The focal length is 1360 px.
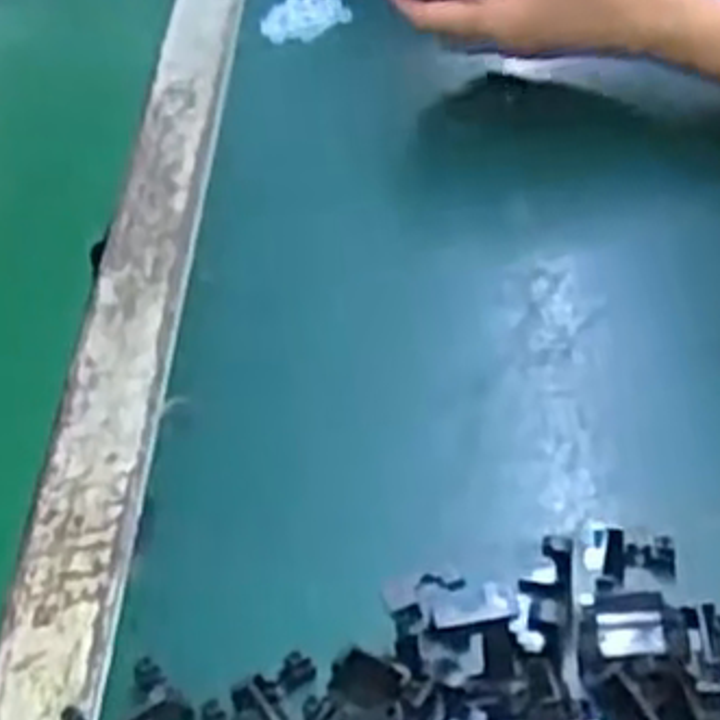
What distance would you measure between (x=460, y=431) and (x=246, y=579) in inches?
4.19

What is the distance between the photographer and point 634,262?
1.970ft

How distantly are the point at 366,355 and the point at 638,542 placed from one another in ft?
0.491

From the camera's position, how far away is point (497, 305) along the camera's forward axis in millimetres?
599

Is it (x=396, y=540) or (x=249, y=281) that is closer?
(x=396, y=540)

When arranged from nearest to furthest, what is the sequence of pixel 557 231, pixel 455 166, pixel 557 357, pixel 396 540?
pixel 396 540, pixel 557 357, pixel 557 231, pixel 455 166

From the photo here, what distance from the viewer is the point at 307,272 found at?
626mm

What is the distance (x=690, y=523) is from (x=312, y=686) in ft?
0.483

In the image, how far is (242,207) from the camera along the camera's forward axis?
67.5 centimetres

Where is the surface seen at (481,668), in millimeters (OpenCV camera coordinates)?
(41, 102, 464)

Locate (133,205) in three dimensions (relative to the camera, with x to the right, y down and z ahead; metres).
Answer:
(-0.112, -0.077, 0.672)

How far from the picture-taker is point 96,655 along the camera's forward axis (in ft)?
1.573

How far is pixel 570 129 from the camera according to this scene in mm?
702

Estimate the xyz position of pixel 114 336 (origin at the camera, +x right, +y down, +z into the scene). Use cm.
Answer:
(-10.8, -1.1, 60.4)

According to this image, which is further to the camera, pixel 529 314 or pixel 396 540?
pixel 529 314

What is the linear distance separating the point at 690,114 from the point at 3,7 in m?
0.467

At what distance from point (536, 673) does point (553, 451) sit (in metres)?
0.104

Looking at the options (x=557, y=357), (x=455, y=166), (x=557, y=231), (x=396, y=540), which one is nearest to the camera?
(x=396, y=540)

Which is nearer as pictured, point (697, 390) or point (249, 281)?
point (697, 390)

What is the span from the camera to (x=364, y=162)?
706 millimetres

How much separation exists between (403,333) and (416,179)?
133mm

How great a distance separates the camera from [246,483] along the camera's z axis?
1.745 ft

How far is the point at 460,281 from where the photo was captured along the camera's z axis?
24.02 inches
